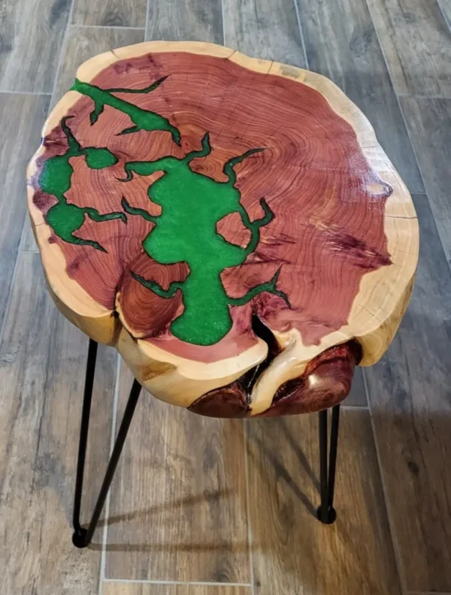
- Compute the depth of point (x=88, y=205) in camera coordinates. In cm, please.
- 106.6 cm
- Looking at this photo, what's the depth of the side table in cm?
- 106.6 cm
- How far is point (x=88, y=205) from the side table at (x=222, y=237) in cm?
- 16.0 cm
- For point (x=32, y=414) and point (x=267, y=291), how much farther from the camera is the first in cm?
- 41.4 cm
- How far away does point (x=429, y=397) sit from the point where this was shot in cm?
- 153.5 cm
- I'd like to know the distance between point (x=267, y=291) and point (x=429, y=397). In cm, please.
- 61.8 cm
